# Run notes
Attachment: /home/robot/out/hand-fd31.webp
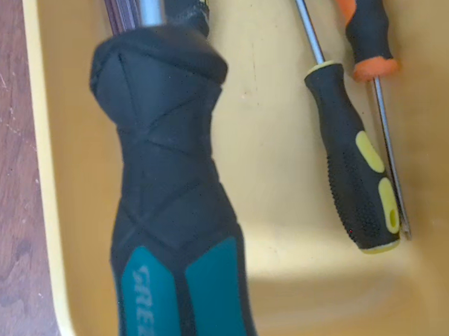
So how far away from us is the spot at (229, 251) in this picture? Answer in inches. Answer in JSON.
{"answer_in": 2.9}
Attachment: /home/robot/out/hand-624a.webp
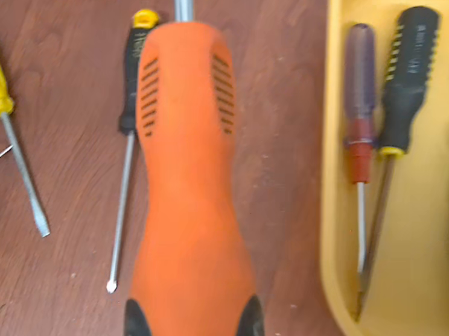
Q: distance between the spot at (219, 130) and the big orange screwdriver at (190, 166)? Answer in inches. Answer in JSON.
{"answer_in": 0.4}
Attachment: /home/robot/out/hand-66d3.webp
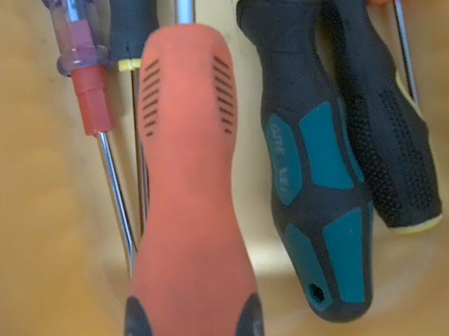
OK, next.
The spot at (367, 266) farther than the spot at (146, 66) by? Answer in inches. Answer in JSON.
{"answer_in": 1.6}
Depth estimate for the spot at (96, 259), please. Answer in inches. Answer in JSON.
{"answer_in": 6.1}
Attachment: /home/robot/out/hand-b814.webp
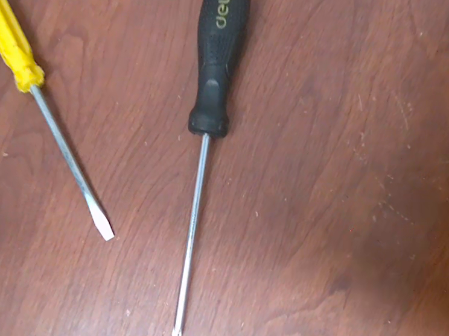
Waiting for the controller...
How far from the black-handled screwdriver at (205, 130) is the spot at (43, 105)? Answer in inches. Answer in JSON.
{"answer_in": 3.7}
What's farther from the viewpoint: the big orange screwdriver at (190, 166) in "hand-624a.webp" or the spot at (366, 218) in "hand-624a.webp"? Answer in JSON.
{"answer": "spot at (366, 218) in \"hand-624a.webp\""}
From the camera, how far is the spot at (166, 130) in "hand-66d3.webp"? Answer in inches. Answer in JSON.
{"answer_in": 3.4}
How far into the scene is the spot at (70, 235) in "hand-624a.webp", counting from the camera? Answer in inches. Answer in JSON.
{"answer_in": 10.7}
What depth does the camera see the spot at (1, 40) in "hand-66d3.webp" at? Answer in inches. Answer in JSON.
{"answer_in": 5.0}
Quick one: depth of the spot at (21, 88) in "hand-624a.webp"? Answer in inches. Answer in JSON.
{"answer_in": 12.0}
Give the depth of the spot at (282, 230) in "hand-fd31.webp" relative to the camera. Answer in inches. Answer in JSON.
{"answer_in": 7.9}
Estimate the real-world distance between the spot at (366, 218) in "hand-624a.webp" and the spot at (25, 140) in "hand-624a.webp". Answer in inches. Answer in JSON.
{"answer_in": 9.6}
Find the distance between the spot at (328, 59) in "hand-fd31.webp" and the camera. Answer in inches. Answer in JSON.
{"answer_in": 8.1}
